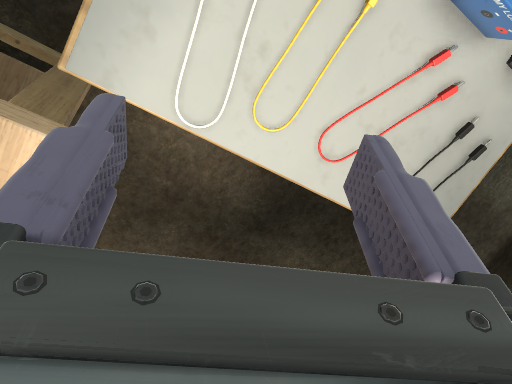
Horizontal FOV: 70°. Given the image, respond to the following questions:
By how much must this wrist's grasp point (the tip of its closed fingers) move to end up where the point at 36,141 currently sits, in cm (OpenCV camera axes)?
(-21.7, -3.2, 21.7)

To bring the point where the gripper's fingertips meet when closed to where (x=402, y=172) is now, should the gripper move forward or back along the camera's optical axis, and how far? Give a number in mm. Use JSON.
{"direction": "back", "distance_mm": 24}

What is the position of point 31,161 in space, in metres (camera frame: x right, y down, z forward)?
(-0.059, -0.008, 0.096)

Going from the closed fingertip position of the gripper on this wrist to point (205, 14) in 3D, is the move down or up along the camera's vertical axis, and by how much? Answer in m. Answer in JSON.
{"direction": "up", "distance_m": 0.190}

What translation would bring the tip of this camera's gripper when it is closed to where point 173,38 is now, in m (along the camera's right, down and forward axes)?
(-0.093, -0.162, 0.280)

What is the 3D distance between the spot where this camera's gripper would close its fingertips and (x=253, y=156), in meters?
0.380

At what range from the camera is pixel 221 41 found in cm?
44.8

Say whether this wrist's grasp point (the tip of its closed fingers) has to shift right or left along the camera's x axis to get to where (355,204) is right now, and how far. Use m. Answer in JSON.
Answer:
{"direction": "right", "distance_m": 0.045}

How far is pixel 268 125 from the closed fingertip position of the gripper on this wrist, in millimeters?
371

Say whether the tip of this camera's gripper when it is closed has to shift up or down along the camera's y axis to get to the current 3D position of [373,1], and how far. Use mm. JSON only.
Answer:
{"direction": "up", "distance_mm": 224}

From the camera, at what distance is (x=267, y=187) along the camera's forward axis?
1.506 meters

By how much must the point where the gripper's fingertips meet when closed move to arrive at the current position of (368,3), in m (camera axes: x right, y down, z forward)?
(0.149, -0.222, 0.315)

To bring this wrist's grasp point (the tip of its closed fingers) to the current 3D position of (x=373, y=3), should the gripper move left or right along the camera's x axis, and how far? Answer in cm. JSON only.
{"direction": "right", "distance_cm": 15.5}

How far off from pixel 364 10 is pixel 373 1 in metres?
0.014

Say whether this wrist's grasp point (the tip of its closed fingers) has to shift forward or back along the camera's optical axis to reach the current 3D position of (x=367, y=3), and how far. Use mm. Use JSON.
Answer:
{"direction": "forward", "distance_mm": 316}

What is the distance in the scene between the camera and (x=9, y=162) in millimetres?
371

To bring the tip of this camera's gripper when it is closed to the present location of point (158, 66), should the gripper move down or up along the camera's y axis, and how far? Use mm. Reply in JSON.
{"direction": "up", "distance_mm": 132}

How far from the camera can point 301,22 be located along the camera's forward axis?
46.4cm
